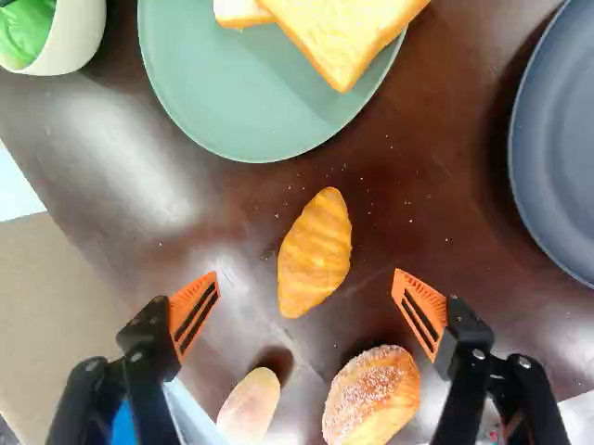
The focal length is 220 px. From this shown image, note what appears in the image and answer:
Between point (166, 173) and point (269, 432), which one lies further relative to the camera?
point (269, 432)

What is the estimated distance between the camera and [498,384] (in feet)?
0.334

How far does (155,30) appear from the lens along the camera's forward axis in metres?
0.214

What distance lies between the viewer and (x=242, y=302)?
286mm

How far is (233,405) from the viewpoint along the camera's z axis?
0.845 feet

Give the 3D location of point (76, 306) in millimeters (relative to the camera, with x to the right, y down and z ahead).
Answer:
(-528, 174, 496)

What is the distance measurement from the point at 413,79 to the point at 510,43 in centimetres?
6.9

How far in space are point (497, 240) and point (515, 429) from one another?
0.496 ft

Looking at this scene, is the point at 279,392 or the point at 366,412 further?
the point at 279,392

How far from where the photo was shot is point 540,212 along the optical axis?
164 millimetres

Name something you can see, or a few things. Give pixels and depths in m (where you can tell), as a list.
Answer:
- table (427,222): 0.203 m
- empty dark blue plate (568,138)

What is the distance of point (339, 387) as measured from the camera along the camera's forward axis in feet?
0.765

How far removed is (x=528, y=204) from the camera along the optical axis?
164 mm

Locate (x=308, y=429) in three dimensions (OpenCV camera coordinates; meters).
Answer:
(0.004, 0.280, 0.307)

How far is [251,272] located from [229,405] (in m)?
0.161

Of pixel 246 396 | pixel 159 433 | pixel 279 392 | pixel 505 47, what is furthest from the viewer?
pixel 279 392

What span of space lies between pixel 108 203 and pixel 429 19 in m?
0.423

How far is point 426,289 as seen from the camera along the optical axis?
148mm
